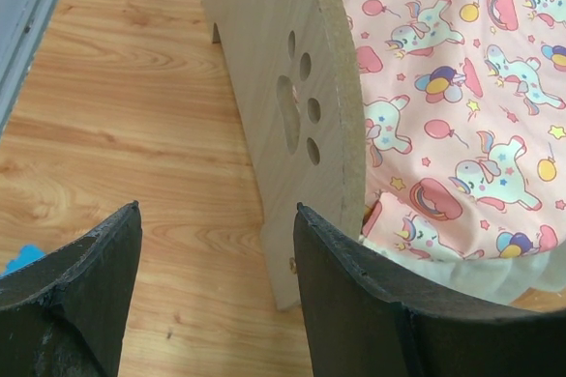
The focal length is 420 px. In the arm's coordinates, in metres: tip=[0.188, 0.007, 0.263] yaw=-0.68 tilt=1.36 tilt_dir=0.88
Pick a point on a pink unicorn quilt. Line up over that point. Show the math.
Pink unicorn quilt: at (486, 5)
Where the gripper would land: (206, 311)
Offset right in the image: about 0.210 m
Offset up in the image: about 0.206 m
Image right, in the arm's axes = (cos(yaw), sin(yaw)) = (cos(-0.68), sin(-0.68)) = (0.778, -0.629)
Image up, in the arm's axes = (-sin(yaw), cos(yaw)) = (0.629, 0.778)
Move = offset right * image right + offset up * image up = 0.210 * (0.778, -0.629) + 0.206 * (0.629, 0.778) = (0.293, 0.028) m
Goal = tip + move = (0.188, 0.007) + (0.293, 0.028) = (0.481, 0.035) m
Length of the move = sqrt(0.293^2 + 0.028^2) = 0.294 m
Already lined up (within 0.02 m)? 0.294 >= 0.02, so no
